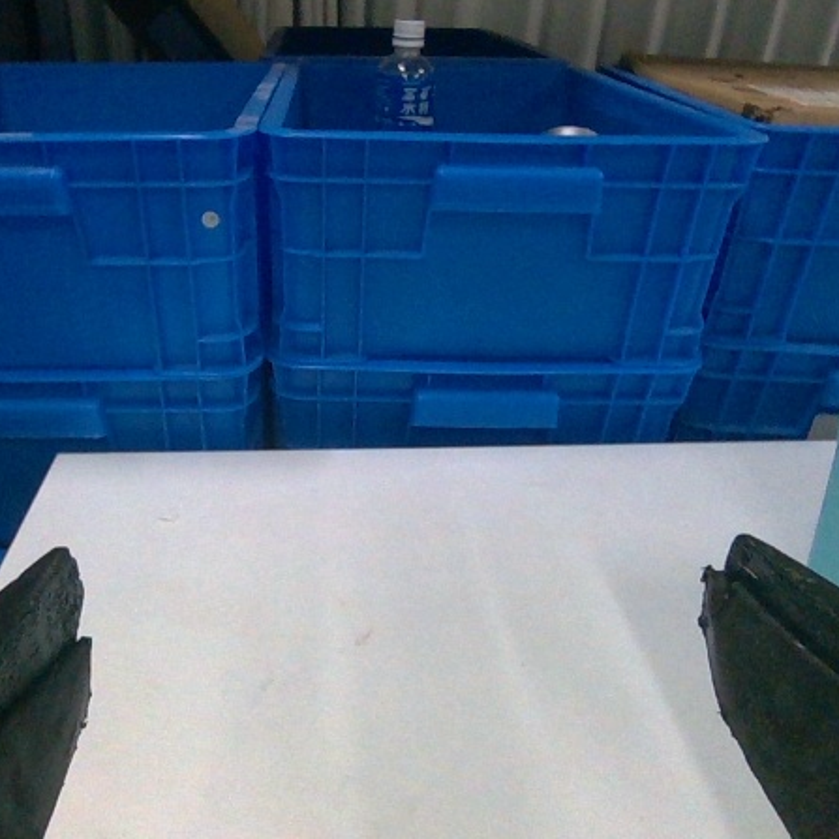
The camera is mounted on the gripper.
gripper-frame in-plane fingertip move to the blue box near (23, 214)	left by 0.190 metres; down by 0.063 metres
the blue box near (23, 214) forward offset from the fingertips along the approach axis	0.377 metres
